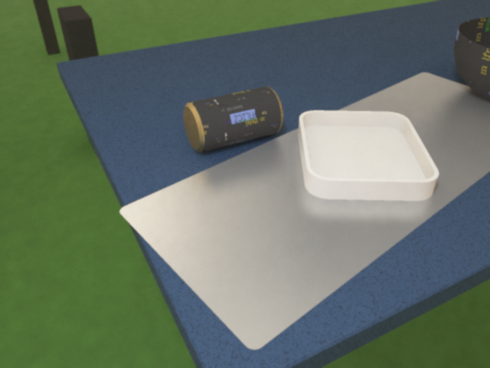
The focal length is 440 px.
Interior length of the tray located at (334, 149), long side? 16.1 cm
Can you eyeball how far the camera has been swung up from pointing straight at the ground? 54°
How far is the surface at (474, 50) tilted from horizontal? 89°
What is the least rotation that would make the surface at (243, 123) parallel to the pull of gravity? 16°
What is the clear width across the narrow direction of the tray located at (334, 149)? 14.3 cm
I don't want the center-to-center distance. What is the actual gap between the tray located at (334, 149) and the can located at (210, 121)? 2.4 cm
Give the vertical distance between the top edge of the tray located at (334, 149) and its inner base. 2.2 cm
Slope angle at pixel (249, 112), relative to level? 54°
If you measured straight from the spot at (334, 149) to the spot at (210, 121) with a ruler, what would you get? 17.1 cm
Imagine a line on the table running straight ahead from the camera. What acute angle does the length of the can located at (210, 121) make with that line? 63°
